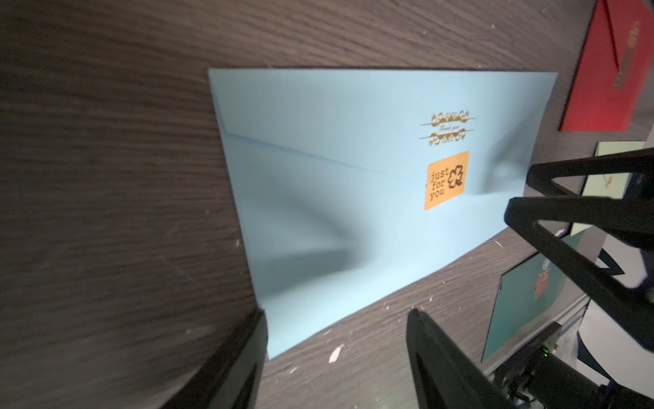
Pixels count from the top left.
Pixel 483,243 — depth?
Maybe 17.9 centimeters.
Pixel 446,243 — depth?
Maybe 15.1 centimeters.
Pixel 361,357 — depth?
Maybe 13.8 centimeters.
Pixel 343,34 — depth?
Maybe 8.1 centimeters.
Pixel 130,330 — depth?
Maybe 7.2 centimeters.
